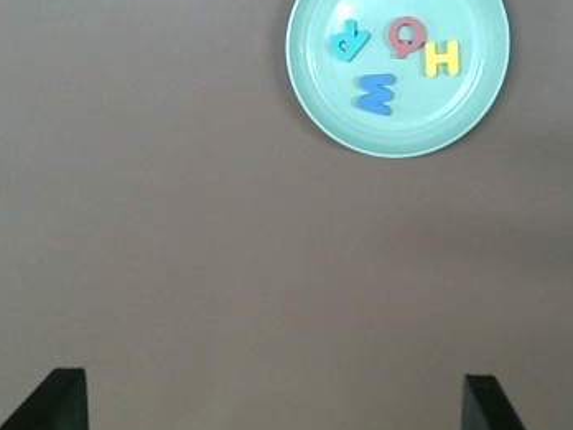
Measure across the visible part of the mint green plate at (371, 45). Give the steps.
Physical size: about 19.8 cm
Edge pixels: (287, 45), (507, 45)
Size in pixels = 507 - 287 = 220 px
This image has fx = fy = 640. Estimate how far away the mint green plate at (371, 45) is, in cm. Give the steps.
Depth = focal length * physical size / size in pixels = 640 * 19.8 / 220 = 57.6 cm
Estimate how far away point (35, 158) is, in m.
0.648
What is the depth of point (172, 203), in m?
0.647
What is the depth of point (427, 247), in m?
0.637
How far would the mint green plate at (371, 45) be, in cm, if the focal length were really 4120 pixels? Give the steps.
Depth = focal length * physical size / size in pixels = 4120 * 19.8 / 220 = 370.8 cm
